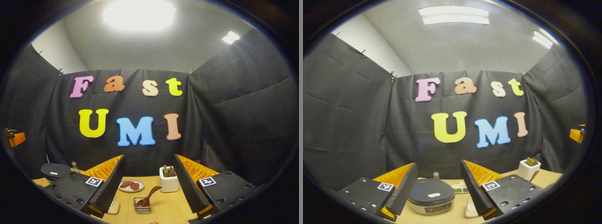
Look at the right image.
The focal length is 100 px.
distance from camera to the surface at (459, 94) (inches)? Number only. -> 42.4
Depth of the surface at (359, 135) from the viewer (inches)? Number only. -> 21.9
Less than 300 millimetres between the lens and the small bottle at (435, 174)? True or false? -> False
